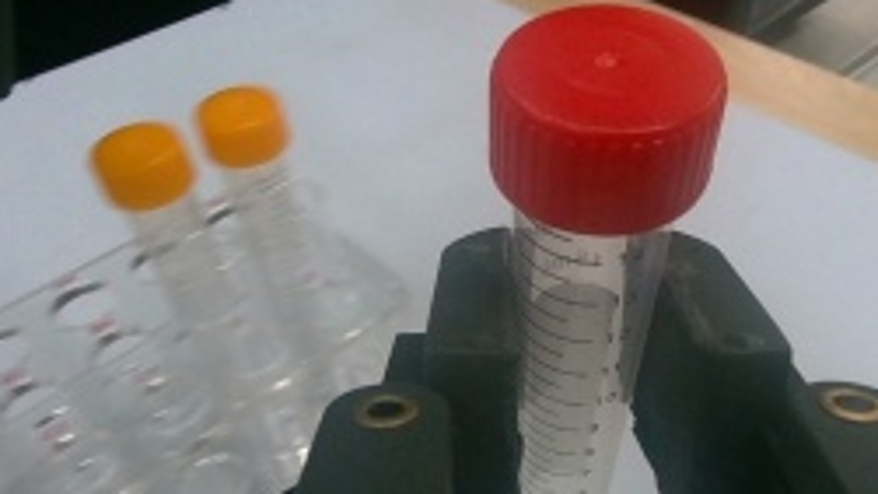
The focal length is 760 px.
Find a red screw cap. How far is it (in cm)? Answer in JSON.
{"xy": [606, 75], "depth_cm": 5.9}
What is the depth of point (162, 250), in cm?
18.7
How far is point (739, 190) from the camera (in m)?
0.354
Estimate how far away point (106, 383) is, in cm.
19.2
